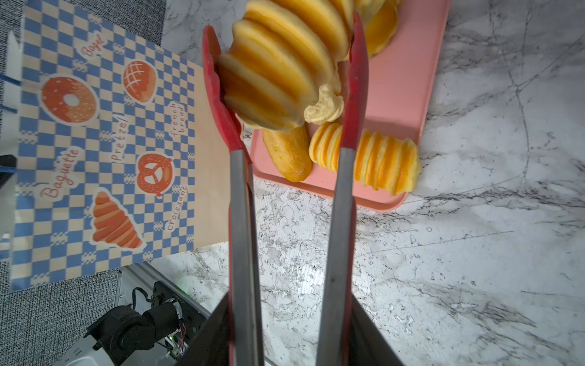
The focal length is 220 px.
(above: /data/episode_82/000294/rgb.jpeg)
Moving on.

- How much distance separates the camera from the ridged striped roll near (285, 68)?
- 116 mm
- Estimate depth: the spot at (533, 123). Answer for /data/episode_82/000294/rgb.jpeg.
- 228 mm
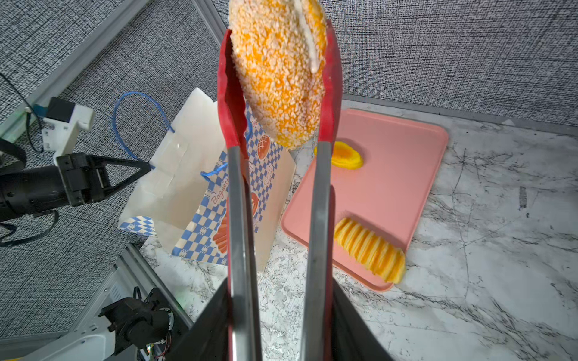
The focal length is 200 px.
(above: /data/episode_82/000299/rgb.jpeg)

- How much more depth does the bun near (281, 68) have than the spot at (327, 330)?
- 34 mm
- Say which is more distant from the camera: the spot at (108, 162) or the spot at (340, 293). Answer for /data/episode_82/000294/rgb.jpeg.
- the spot at (108, 162)
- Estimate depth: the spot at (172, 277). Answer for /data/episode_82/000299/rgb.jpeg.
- 577 mm
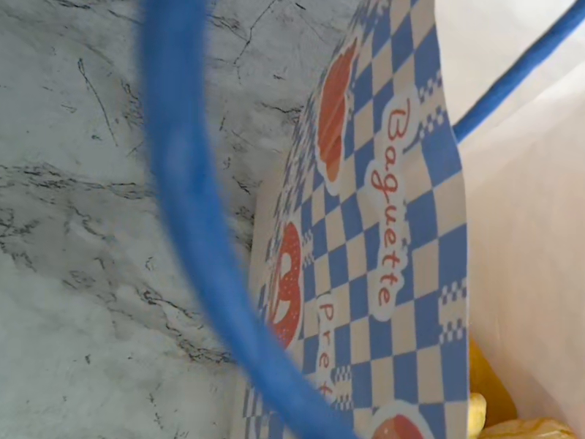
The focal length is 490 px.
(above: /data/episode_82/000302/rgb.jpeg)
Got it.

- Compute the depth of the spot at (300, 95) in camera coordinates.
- 418 mm
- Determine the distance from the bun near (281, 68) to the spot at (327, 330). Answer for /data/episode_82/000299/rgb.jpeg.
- 108 mm
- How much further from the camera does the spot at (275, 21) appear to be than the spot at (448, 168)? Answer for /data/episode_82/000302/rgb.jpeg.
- 346 mm
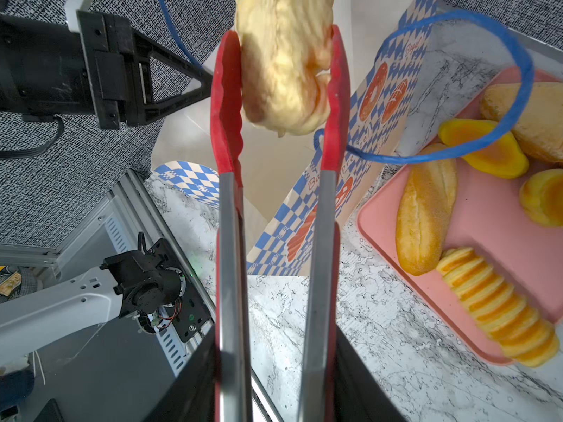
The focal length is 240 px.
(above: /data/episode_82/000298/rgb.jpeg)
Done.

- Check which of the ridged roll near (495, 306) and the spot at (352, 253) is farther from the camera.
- the spot at (352, 253)
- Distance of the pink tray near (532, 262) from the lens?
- 344 mm
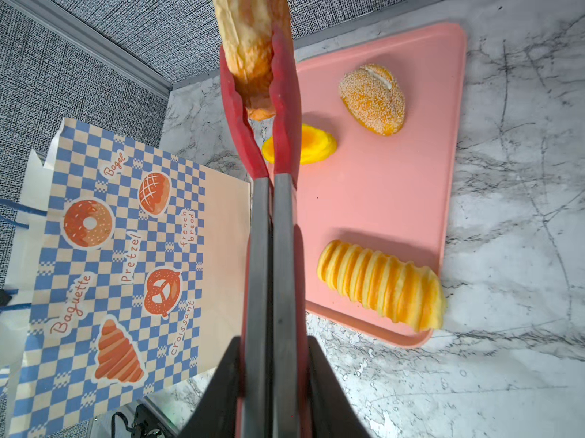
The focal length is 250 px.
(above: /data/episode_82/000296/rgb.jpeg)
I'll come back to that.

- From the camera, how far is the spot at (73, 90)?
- 544 mm
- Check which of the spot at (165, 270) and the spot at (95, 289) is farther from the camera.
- the spot at (165, 270)
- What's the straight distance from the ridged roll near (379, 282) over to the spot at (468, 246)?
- 105 mm
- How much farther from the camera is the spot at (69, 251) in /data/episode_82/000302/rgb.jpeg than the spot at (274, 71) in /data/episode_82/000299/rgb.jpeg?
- 241 mm
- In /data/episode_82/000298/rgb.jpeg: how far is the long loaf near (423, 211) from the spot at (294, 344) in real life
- 286 mm
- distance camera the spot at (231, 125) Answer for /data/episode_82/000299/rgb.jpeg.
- 96 mm
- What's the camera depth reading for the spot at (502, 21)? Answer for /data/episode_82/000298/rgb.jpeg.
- 447 mm
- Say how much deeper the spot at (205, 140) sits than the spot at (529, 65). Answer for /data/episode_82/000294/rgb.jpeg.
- 122 mm
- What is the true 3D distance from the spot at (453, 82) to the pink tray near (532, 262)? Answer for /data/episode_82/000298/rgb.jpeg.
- 304 mm
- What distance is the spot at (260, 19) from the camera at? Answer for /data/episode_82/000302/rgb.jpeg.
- 432 mm
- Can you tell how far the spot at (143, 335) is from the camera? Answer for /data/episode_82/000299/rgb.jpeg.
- 429 mm
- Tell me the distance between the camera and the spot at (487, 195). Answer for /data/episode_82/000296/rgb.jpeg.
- 287 mm
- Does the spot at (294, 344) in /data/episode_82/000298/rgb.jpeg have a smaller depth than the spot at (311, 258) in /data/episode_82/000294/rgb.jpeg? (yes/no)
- no
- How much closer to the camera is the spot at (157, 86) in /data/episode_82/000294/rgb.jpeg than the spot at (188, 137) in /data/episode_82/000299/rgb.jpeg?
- 124 mm
